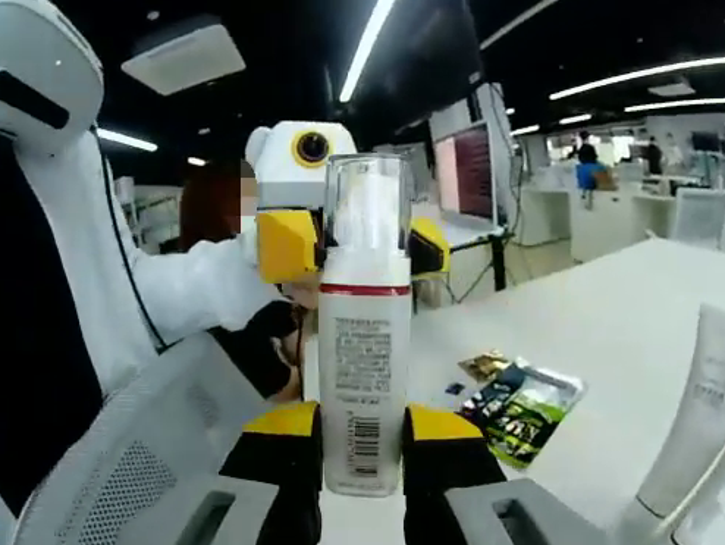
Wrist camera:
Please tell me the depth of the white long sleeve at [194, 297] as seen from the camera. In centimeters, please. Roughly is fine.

26

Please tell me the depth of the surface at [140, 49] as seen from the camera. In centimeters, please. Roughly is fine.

147

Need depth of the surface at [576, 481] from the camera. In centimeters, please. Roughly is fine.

18

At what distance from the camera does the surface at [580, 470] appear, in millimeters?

191

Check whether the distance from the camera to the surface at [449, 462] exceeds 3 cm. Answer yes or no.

Yes

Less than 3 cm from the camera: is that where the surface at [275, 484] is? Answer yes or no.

No

